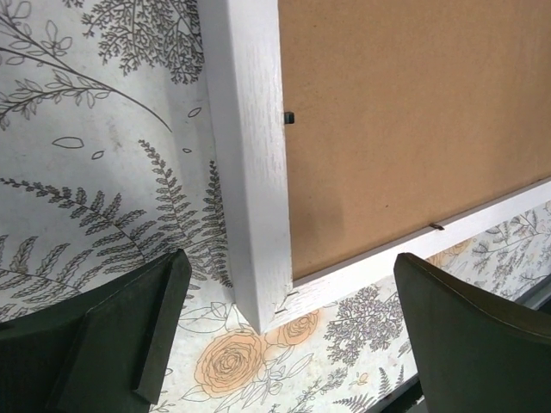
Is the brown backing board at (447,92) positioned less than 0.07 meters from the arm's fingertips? No.
